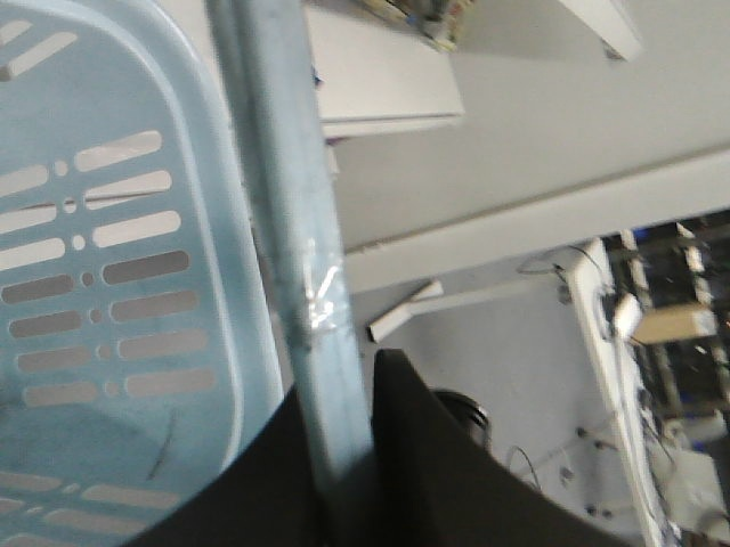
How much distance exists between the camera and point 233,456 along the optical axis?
8.85 inches

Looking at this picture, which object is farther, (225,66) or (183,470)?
(183,470)

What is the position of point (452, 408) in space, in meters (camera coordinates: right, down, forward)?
(0.070, 0.111, 0.393)

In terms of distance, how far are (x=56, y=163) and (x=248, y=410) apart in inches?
5.21

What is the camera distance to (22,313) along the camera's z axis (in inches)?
10.43

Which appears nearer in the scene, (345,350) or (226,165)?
(345,350)

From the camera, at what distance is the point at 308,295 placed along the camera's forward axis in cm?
7.6

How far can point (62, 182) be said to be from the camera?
242 millimetres

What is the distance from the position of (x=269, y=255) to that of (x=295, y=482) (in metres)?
0.030

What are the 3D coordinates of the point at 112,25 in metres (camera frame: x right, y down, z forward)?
(-0.090, -0.084, 0.213)

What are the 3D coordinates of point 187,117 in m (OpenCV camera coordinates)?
(-0.065, -0.052, 0.224)

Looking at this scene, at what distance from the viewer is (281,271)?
0.077 m

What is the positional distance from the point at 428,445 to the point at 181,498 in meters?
0.174

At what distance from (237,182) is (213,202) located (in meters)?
0.013

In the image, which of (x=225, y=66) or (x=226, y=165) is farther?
(x=226, y=165)

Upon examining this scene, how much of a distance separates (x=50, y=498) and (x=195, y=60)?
21.1 cm

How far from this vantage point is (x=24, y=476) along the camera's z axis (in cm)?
27.8

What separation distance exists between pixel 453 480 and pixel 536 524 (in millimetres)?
12

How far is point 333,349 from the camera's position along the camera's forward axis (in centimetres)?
7.7

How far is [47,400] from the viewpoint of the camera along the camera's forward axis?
0.881 ft

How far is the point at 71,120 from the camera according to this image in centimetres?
23.1
